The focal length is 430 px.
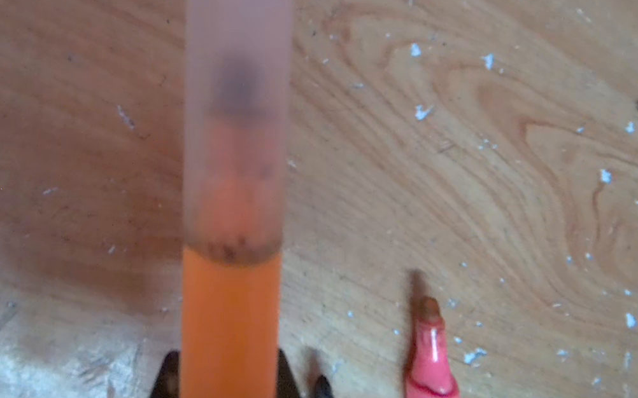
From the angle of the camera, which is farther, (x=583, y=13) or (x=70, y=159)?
(x=583, y=13)

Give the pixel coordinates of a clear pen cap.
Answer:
(237,113)

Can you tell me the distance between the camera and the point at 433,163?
14.7 cm

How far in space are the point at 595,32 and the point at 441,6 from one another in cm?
6.2

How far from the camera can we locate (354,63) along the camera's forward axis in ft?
0.418

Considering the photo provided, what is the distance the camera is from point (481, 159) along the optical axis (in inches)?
6.12

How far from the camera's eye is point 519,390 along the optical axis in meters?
0.185

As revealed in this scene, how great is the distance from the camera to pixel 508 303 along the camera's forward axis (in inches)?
6.85

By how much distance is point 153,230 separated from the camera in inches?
4.37

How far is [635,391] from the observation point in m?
0.213

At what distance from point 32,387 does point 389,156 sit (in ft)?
0.385

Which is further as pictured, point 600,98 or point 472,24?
point 600,98

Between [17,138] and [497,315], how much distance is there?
162 millimetres

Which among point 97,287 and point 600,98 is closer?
point 97,287

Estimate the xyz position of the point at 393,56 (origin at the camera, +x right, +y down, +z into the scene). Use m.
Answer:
(0.021, -0.040, 0.133)

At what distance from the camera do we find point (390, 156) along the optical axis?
14.0 centimetres

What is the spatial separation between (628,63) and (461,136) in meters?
0.072

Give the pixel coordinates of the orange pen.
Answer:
(230, 358)

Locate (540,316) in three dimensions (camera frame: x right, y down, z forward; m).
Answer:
(0.074, 0.037, 0.182)
